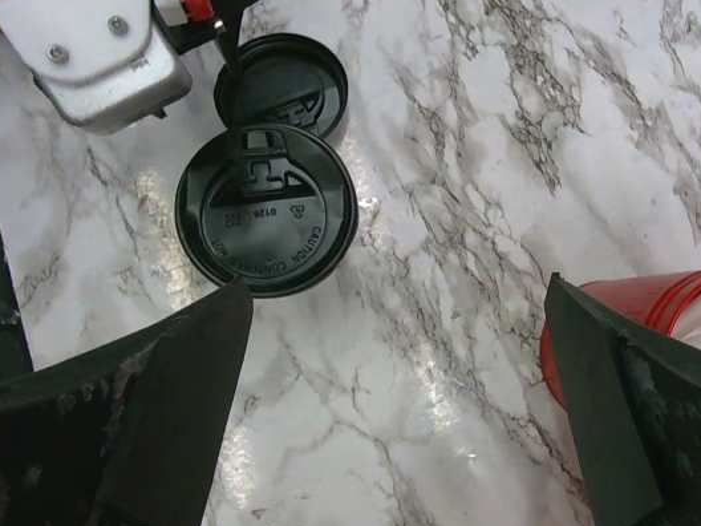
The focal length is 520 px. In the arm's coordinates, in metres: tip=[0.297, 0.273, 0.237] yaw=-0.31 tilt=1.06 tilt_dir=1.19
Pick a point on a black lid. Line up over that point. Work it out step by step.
Black lid: pixel (264, 199)
Going straight down, the gripper lands at: (366, 312)
Gap right in the picture ≈ -0.054 m
Gap up in the picture ≈ 0.052 m
Picture right, in the arm's axes = (cos(yaw), sin(yaw)) = (cos(-0.31), sin(-0.31)) = (0.952, -0.305)
Picture up, in the arm's axes = (-sin(yaw), cos(yaw)) = (0.305, 0.952)
Move = gap right × picture right + gap up × picture up = -0.054 × (0.952, -0.305) + 0.052 × (0.305, 0.952) = (-0.036, 0.066) m
New position = tip + move = (0.297, 0.273) + (-0.036, 0.066) = (0.261, 0.339) m
Length of the move = √((-0.036)² + 0.066²) = 0.075 m
Lined up to begin with (within 0.02 m)? 0.075 ≥ 0.02, so no
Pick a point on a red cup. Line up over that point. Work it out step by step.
Red cup: pixel (655, 302)
Going straight down, the gripper lands at: (366, 312)
Gap right in the picture ≈ 0.149 m
Gap up in the picture ≈ 0.003 m
Picture right, in the arm's axes = (cos(yaw), sin(yaw)) = (cos(-0.31), sin(-0.31)) = (0.952, -0.305)
Picture up, in the arm's axes = (-sin(yaw), cos(yaw)) = (0.305, 0.952)
Move = gap right × picture right + gap up × picture up = 0.149 × (0.952, -0.305) + 0.003 × (0.305, 0.952) = (0.143, -0.043) m
New position = tip + move = (0.297, 0.273) + (0.143, -0.043) = (0.440, 0.230) m
Length of the move = √(0.143² + (-0.043)²) = 0.149 m
Lined up to begin with (within 0.02 m)? 0.149 ≥ 0.02, so no
